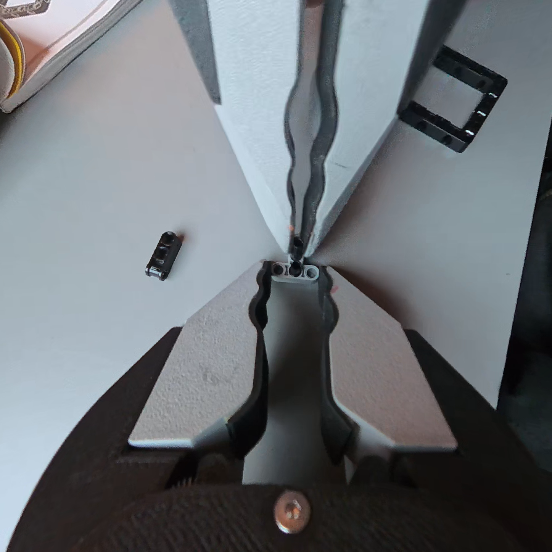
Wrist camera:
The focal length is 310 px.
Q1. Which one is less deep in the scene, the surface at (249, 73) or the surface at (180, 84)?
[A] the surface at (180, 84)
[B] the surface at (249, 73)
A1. [B]

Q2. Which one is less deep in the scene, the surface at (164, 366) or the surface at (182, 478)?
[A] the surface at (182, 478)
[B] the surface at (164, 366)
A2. [A]

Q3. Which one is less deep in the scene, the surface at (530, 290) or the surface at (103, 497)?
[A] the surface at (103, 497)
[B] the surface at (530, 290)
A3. [A]

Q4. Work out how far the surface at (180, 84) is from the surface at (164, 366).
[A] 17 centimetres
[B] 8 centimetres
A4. [A]

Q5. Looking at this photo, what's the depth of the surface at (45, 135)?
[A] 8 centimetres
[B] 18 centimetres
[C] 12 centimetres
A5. [B]

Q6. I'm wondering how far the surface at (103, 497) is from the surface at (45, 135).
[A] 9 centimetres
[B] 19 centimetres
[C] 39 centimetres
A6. [B]

